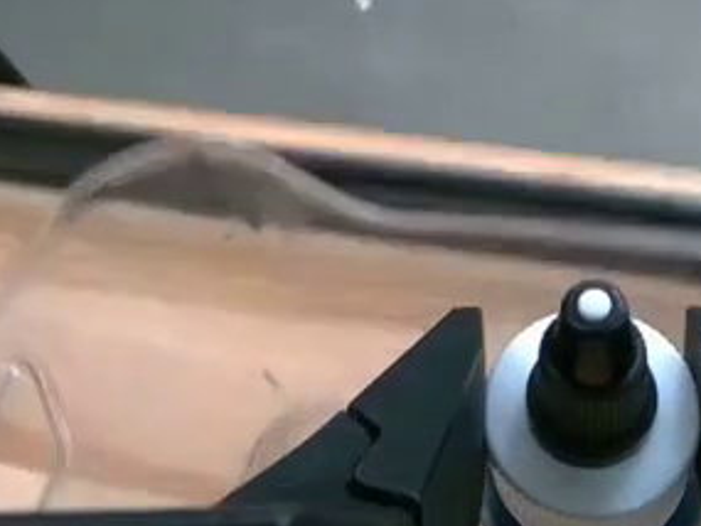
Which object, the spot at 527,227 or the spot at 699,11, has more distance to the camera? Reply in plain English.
Comparing how far the spot at 527,227 and the spot at 699,11 are from the camera, the farther is the spot at 699,11.
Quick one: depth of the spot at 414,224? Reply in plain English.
Seen from the camera, the spot at 414,224 lies at a depth of 27.5 cm.
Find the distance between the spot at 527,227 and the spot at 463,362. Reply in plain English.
The real-world distance between the spot at 527,227 and the spot at 463,362 is approximately 18.3 cm.
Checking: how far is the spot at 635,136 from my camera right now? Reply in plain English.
Measured from the camera, the spot at 635,136 is 136.9 cm away.
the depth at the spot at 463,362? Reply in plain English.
The z-distance from the camera to the spot at 463,362 is 8.7 cm.
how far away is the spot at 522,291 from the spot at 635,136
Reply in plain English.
Measured in 3D, the distance from the spot at 635,136 to the spot at 522,291 is 122.7 cm.
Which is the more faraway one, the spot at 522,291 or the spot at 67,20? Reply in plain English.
Seen from the camera, of the spot at 522,291 and the spot at 67,20 the further one is the spot at 67,20.
